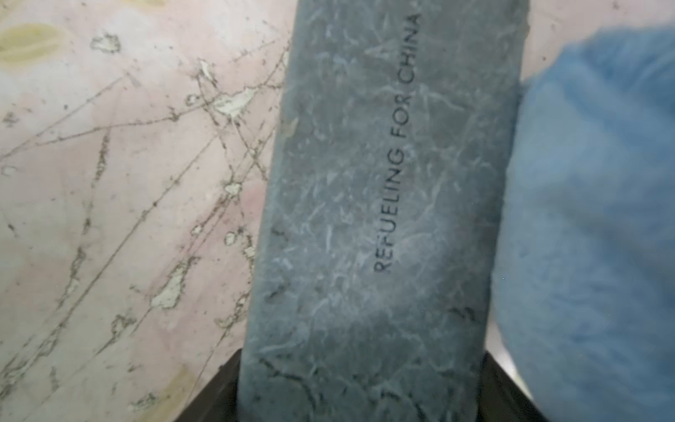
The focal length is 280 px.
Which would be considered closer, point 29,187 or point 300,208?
point 300,208

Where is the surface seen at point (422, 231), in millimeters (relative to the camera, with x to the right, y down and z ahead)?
(23, 5, 74)

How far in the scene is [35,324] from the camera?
10.6 cm

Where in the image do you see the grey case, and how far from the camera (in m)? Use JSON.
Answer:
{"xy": [343, 202], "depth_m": 0.074}

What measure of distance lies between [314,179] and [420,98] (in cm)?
3.5

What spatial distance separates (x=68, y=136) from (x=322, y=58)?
0.099 meters

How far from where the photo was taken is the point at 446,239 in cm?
7.4

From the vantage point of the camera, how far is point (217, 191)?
0.354 ft

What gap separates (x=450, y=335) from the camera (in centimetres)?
7.4

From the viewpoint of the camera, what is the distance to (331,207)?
0.242 feet

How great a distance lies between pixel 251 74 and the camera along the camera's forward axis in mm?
109

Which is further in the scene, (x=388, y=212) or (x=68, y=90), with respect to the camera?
(x=68, y=90)

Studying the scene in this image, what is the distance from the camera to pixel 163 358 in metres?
0.106

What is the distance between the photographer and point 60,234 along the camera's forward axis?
0.350 feet

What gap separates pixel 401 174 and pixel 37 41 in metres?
0.138

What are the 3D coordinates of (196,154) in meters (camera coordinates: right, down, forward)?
(-0.052, -0.020, 0.108)

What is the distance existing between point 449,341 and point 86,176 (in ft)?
0.433
